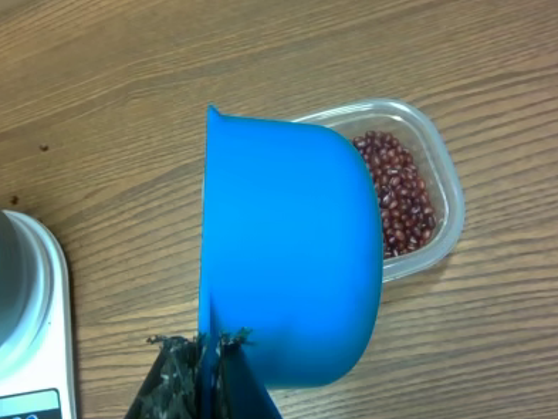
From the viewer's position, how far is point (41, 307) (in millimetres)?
347

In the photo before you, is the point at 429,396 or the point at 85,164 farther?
the point at 85,164

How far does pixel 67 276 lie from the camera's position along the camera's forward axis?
37.7 cm

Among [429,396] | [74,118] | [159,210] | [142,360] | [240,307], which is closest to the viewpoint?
[240,307]

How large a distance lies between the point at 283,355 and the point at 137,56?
41.2 cm

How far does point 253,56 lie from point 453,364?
0.297 m

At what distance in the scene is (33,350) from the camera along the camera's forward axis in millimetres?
349

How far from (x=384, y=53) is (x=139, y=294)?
29.2 cm

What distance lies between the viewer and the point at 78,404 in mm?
358

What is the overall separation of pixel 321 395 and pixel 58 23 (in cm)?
44.9

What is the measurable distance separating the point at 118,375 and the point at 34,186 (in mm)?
197

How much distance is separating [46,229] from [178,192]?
122mm

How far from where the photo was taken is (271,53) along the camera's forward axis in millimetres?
421

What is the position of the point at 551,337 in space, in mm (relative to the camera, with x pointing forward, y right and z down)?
(333, 177, 84)

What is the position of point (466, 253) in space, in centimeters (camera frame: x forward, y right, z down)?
(35.3, 13.2, 3.1)

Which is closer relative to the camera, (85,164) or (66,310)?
(66,310)

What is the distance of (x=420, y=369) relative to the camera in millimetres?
336

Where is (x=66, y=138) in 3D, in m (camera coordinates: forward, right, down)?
(0.427, -0.209, -0.070)

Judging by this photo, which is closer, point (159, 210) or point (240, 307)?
point (240, 307)

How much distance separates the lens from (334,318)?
0.103 m

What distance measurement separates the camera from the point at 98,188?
40.8cm

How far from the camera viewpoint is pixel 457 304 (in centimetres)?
34.5

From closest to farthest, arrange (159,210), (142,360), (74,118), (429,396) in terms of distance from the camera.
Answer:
(429,396)
(142,360)
(159,210)
(74,118)
